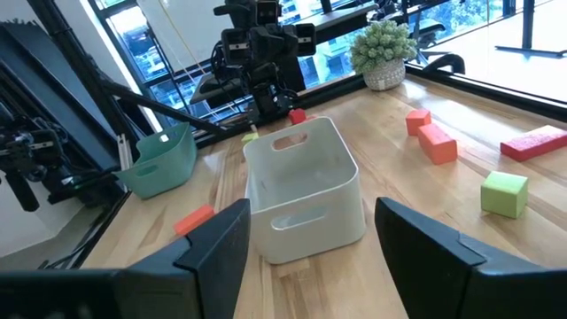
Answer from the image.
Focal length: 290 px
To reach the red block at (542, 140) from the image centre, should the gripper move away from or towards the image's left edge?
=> Away from
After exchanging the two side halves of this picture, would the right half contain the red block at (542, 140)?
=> No
